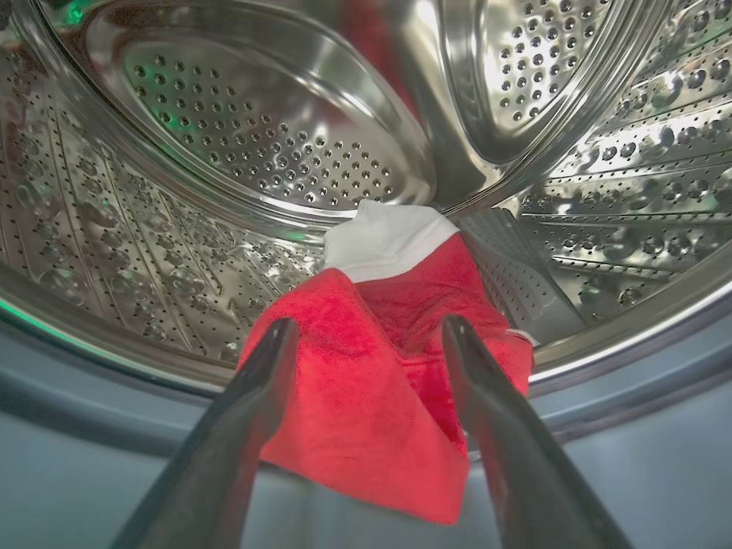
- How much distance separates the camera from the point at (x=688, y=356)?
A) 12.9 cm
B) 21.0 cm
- A) 12.9 cm
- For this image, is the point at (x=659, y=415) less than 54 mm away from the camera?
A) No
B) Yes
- A) No
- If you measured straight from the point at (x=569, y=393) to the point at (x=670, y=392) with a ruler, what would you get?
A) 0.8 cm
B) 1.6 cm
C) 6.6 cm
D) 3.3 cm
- D) 3.3 cm
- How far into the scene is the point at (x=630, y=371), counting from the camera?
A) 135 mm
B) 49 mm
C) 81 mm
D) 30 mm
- A) 135 mm
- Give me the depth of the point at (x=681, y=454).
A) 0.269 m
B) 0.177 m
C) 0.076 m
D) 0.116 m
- D) 0.116 m
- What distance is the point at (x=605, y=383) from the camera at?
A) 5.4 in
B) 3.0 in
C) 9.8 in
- A) 5.4 in
